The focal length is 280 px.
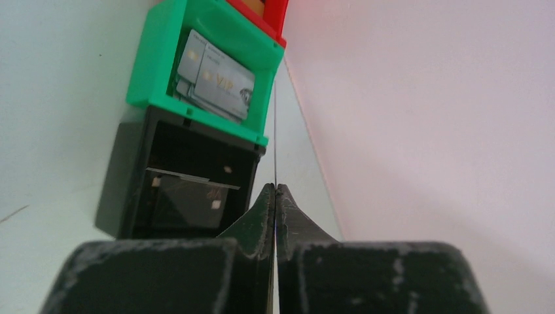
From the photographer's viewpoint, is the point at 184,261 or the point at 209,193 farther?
the point at 209,193

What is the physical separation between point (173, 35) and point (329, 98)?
27.9 centimetres

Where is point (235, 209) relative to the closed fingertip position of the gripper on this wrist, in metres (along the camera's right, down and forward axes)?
(-0.052, 0.046, 0.197)

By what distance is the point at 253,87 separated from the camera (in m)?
0.379

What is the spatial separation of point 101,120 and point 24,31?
0.271 feet

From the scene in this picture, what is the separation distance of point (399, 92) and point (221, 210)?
0.928ft

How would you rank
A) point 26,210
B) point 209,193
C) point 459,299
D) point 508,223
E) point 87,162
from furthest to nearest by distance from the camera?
point 508,223, point 209,193, point 87,162, point 26,210, point 459,299

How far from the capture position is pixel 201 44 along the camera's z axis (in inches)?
12.27

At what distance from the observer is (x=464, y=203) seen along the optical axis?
42.3 centimetres

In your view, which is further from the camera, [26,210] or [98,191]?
[98,191]

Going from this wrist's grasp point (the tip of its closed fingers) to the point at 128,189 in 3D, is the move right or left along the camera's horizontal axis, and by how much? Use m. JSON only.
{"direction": "left", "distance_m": 0.111}

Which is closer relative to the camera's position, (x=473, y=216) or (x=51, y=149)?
(x=51, y=149)

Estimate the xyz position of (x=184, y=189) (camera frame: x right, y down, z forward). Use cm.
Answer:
(-10.2, 3.4, 30.2)

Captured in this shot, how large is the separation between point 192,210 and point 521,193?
16.52 inches

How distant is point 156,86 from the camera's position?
221 mm

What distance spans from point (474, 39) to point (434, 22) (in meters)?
0.045

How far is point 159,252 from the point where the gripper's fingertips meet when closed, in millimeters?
117

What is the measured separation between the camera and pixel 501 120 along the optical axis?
33.1cm

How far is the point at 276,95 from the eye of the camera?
44.8cm

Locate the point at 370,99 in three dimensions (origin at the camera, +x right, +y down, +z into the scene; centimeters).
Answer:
(13.5, -8.6, 41.3)

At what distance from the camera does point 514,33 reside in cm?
28.0

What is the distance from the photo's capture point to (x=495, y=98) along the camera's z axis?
1.054 feet

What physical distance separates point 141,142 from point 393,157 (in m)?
0.371

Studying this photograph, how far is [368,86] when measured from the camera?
40.2 cm

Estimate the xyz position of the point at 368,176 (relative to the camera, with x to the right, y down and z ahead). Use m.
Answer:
(0.160, 0.032, 0.500)

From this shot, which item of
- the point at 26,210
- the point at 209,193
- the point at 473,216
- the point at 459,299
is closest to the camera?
the point at 459,299

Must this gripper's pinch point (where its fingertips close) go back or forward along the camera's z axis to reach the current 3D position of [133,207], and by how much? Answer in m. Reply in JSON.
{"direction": "forward", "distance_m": 0.061}
